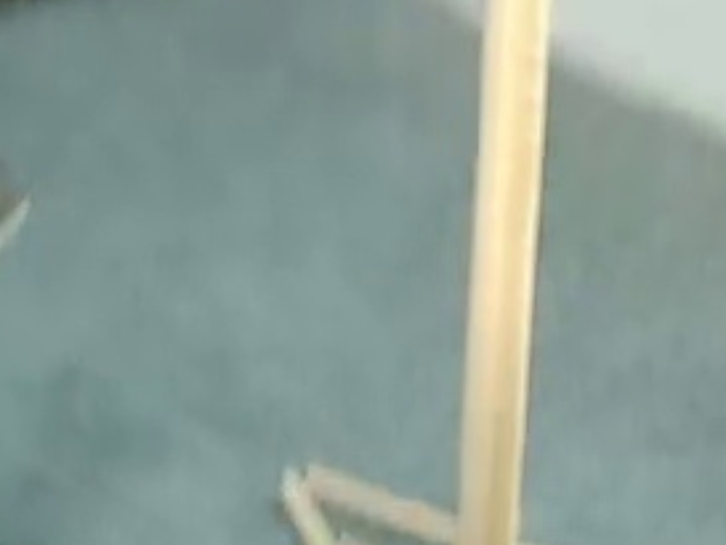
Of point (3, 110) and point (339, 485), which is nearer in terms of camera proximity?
point (339, 485)

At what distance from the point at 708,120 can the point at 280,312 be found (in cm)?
24.3

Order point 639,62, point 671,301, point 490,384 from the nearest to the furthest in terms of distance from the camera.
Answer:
point 490,384, point 671,301, point 639,62

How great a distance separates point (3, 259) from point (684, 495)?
0.939 feet

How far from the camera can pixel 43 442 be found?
422 mm

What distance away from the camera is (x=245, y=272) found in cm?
50.0

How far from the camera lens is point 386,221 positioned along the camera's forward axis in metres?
0.53

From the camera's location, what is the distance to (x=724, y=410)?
422mm

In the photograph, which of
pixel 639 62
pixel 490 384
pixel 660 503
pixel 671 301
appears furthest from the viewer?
pixel 639 62

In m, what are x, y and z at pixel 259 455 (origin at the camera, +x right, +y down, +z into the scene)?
(-0.035, 0.062, 0.412)

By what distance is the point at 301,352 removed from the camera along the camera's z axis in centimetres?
45.7

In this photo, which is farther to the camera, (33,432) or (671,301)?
(671,301)

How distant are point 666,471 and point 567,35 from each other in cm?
30.8

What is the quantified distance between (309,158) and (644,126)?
0.17 meters

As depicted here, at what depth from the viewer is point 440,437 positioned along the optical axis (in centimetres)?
41.7

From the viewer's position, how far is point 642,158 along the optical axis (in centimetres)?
57.5

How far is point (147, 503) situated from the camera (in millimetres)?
397

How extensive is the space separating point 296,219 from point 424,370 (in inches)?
4.54

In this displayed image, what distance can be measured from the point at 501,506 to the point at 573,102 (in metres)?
0.52

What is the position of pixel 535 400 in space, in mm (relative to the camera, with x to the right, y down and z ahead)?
(62, 46, 432)

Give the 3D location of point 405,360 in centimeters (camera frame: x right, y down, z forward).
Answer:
(1.5, 3.3, 45.2)

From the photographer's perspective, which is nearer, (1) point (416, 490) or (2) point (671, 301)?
(1) point (416, 490)

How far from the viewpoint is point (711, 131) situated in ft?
1.93
